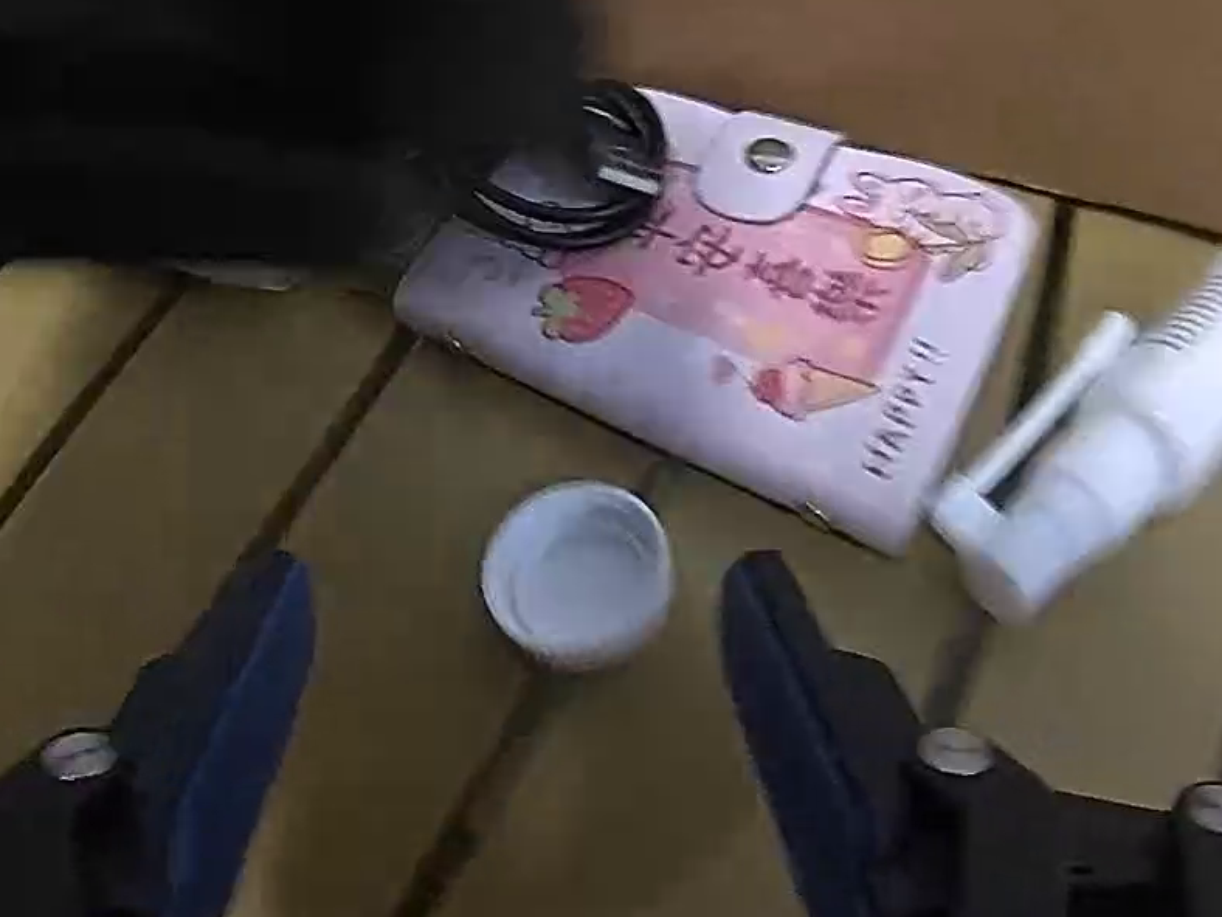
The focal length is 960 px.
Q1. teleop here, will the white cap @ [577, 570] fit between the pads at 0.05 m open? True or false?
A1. True.

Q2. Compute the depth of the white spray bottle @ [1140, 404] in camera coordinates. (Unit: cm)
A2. Approx. 13.1 cm.

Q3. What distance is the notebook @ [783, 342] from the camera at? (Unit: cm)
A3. Approx. 15.4 cm.

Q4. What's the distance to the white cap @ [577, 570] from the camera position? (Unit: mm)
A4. Approx. 143 mm.

